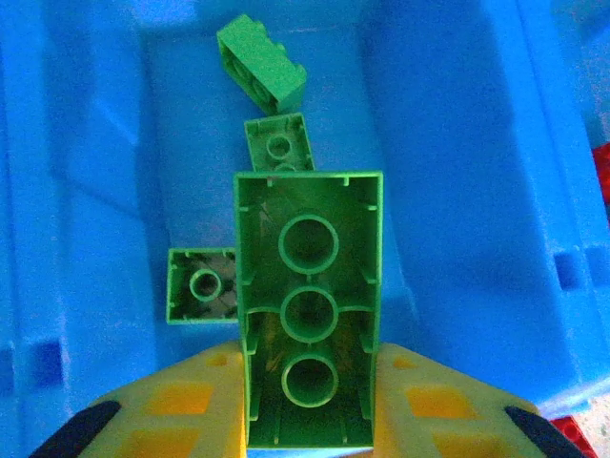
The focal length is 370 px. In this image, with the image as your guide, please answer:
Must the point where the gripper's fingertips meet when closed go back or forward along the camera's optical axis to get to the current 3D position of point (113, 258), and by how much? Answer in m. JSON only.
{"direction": "forward", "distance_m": 0.031}

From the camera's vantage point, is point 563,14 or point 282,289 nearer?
point 282,289

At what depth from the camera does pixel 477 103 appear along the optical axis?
12.8 cm

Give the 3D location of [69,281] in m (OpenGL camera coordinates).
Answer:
(-0.060, -0.014, -0.094)

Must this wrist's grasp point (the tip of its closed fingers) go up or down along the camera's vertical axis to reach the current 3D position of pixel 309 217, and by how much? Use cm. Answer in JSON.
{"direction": "up", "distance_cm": 3.7}

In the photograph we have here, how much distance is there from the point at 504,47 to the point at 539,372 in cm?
10.2

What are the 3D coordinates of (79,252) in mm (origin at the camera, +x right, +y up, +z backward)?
(-62, -7, -101)

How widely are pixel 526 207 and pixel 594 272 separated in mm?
26

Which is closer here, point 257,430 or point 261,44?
point 257,430

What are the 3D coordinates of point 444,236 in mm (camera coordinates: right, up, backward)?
(61, -3, -163)

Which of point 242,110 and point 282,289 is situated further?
point 242,110

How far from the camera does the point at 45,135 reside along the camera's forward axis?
0.096 meters

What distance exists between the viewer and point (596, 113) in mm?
237

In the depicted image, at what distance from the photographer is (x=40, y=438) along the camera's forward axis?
8.6 centimetres

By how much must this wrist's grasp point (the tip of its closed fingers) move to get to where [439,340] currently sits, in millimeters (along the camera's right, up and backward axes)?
(64, -20, -87)

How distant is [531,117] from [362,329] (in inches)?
3.30

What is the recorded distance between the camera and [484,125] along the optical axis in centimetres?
12.5

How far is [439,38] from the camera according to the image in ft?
0.473

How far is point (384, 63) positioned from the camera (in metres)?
0.197

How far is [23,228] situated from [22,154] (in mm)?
19

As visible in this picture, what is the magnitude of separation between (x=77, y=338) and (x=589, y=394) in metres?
0.142

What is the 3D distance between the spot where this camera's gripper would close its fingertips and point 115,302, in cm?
6.9

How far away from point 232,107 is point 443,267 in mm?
144

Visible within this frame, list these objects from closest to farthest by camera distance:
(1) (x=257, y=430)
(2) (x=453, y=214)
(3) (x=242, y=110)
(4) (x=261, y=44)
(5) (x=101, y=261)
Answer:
(1) (x=257, y=430) < (5) (x=101, y=261) < (2) (x=453, y=214) < (4) (x=261, y=44) < (3) (x=242, y=110)

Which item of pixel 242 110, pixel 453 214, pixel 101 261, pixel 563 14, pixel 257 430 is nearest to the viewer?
pixel 257 430

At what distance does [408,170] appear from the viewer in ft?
0.617

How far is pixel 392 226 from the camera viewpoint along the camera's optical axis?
0.214m
